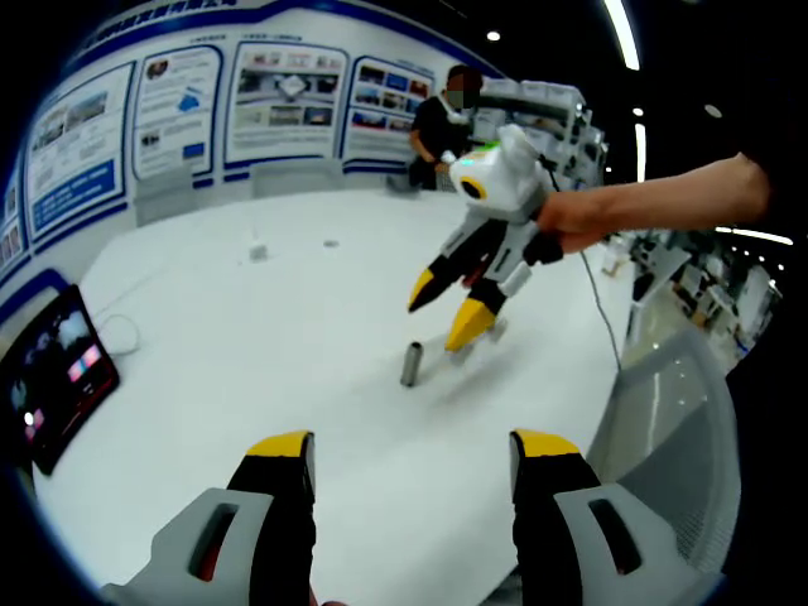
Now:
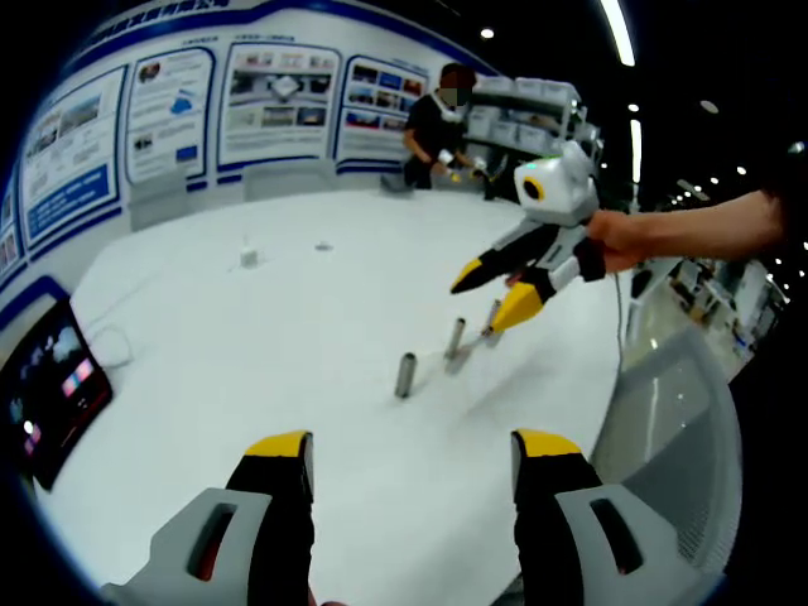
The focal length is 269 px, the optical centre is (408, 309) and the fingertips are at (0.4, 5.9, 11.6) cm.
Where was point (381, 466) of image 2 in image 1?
[385, 455]
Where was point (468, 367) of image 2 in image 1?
[472, 359]
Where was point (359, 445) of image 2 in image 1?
[362, 434]
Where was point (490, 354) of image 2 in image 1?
[493, 347]
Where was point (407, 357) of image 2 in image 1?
[413, 346]
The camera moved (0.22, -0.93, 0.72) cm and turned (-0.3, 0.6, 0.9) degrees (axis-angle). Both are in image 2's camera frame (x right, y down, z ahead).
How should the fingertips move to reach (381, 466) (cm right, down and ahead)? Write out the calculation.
Match in image 1: (385, 455)
Lens distortion: too large to triangulate
Depth by eye: about 20.5 cm
Right of the camera: about -2.3 cm
Down from the camera: about 13.7 cm
Offset = (right, down, depth) - fingertips = (-2.3, 13.7, 20.5) - (0.4, 5.9, 11.6) = (-2.7, 7.8, 8.9) cm
Between the fingers? no
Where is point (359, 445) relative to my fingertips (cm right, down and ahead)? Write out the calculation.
Match in image 1: (362, 434)
Lens distortion: too large to triangulate
Depth by eye: about 21.9 cm
Right of the camera: about -4.4 cm
Down from the camera: about 12.3 cm
Offset = (right, down, depth) - fingertips = (-4.4, 12.3, 21.9) - (0.4, 5.9, 11.6) = (-4.8, 6.4, 10.3) cm
Between the fingers? no
